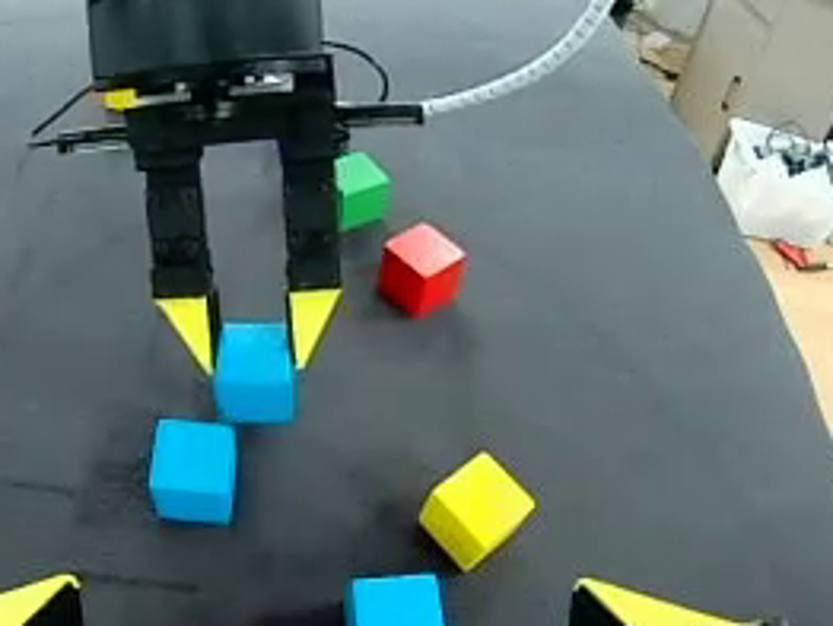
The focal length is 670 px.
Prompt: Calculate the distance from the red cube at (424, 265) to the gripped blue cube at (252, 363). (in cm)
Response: They're about 11 centimeters apart.

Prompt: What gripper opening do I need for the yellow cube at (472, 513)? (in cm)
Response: Roughly 4 centimeters.

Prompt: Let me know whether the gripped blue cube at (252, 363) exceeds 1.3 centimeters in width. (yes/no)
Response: yes

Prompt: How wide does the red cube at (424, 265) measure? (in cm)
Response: I'd estimate 4 centimeters.

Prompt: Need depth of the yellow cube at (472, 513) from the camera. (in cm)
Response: I'd say 24 centimeters.

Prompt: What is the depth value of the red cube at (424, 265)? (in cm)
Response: Around 32 centimeters.

